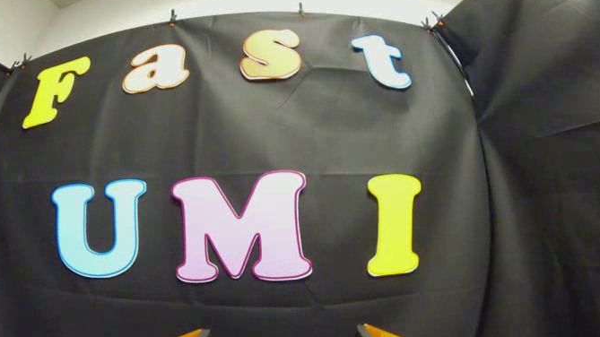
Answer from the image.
How far from the camera would you say pixel (168,86) is? No need to be exact. -> roughly 84 cm
Is the black cloth booth wall at (258,121) further away from the camera than pixel (344,27)? True or false? -> false
How far away does pixel (354,99) sit from the point where this was shot? No need to be exact. -> roughly 91 cm
What's the range from the camera to pixel (118,112)? No need to be exact. -> roughly 79 cm
How far is pixel (485,116) from me, looking through this camera? No need to be exact. -> roughly 91 cm
Which is further into the scene, pixel (155,280) or pixel (312,134)? -> pixel (312,134)
What's the spatial distance between the black cloth booth wall at (258,121) and pixel (354,99)? No need to be exact. -> roughly 32 cm
I'd like to know the distance between pixel (344,27) and pixel (168,86). No need to be exact. -> roughly 69 cm
